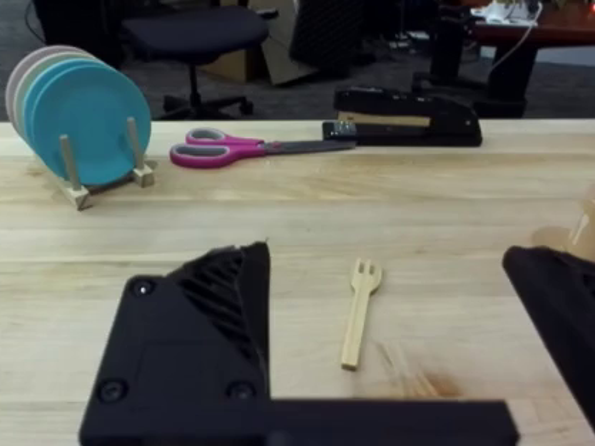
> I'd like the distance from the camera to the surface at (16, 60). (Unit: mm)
About 3193 millimeters
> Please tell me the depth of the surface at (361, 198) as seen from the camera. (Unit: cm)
About 52.2 centimeters
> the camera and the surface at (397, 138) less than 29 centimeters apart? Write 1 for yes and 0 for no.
0
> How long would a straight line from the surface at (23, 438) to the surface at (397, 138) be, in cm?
About 47.0 centimeters
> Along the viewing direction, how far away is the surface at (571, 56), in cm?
About 325.2 centimeters
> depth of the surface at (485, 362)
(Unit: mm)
About 365 millimeters
